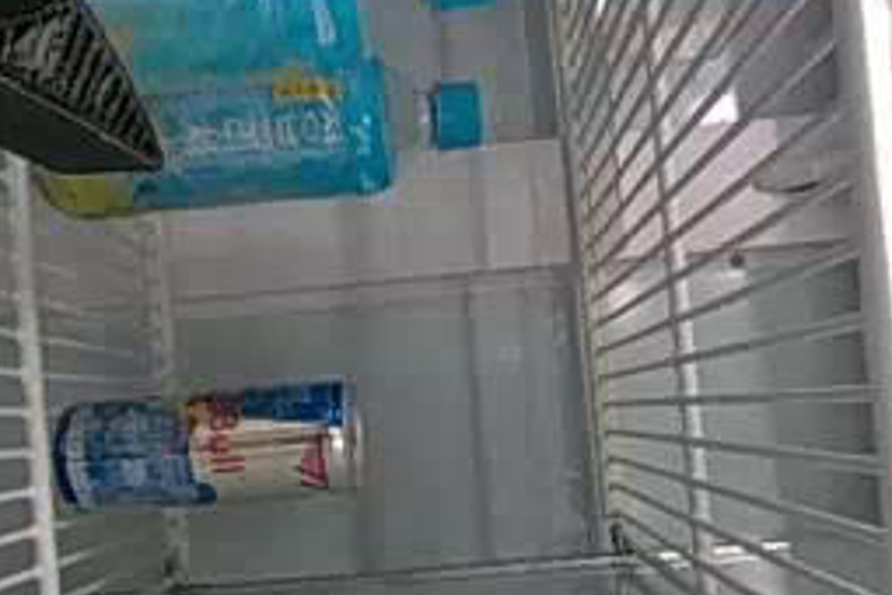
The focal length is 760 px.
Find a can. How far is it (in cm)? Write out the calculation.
Location: (243, 446)
Edge pixels: (58, 462), (361, 434)
Size in pixels = sqrt((361 - 58)^2 + (462 - 434)^2) = 304 px
True size ≈ 13.3 cm
Distance from the camera = focal length * true size / size in pixels = 760 * 13.3 / 304 = 33.2 cm
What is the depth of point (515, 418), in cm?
50.6
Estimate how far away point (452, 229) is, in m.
0.498
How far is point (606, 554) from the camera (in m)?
0.469
